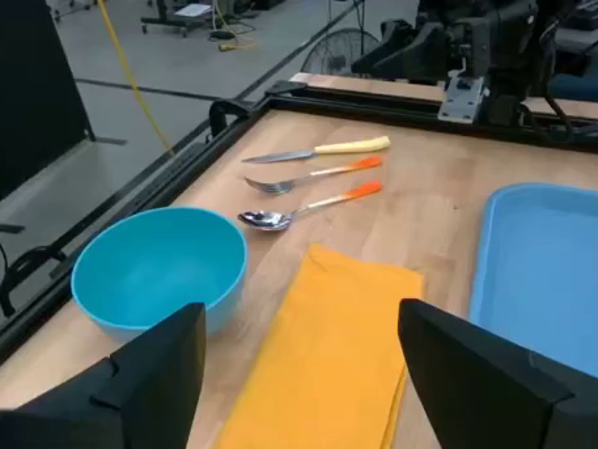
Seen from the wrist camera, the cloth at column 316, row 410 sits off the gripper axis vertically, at 173 millimetres down.
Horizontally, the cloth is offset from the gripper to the right.
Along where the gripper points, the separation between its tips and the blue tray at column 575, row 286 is 262 millimetres.
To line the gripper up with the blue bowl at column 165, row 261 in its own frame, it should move 106 millimetres to the left and 110 millimetres down.
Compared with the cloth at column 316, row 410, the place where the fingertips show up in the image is higher.
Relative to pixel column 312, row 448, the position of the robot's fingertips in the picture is higher.
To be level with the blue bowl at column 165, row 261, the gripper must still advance 296 millimetres.
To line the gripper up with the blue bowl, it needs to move 106 millimetres to the left.
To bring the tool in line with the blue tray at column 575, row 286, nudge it right.
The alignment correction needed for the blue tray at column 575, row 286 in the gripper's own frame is 287 millimetres to the right and 121 millimetres down.
